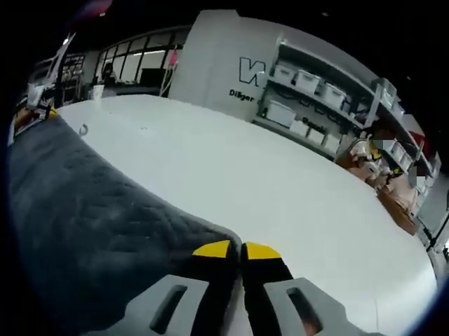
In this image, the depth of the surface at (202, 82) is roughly 7 ft.
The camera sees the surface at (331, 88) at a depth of 4 ft.
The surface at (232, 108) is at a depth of 8 ft.
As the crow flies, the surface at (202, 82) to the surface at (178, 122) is 8 ft.
